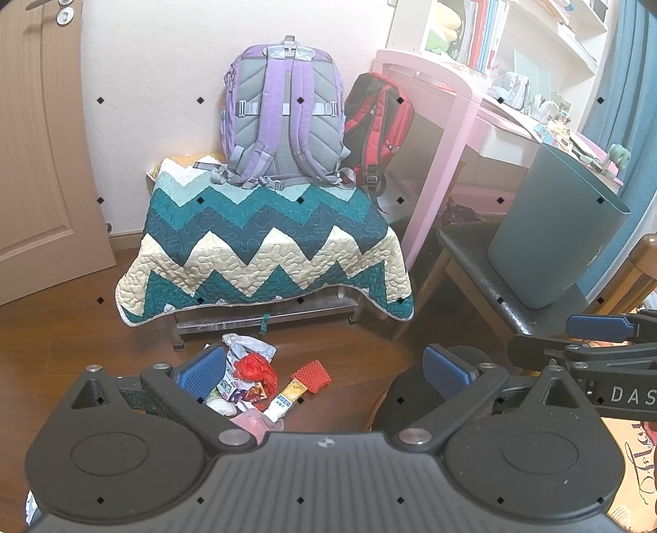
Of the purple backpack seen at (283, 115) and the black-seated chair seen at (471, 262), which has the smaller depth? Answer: black-seated chair
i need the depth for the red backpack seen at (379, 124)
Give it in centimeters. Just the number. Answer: 76.9
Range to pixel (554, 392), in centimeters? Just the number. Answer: 7.4
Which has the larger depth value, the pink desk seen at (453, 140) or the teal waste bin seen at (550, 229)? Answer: pink desk
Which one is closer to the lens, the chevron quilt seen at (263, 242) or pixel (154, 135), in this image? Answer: chevron quilt seen at (263, 242)
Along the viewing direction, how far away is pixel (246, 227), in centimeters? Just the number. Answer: 65.2
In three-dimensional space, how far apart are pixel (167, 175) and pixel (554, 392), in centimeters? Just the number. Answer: 91.0
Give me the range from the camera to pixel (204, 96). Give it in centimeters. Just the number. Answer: 76.1
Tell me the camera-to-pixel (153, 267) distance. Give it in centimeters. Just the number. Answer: 55.7
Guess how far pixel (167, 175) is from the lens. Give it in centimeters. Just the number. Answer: 75.5
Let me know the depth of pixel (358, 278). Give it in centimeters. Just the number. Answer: 82.0
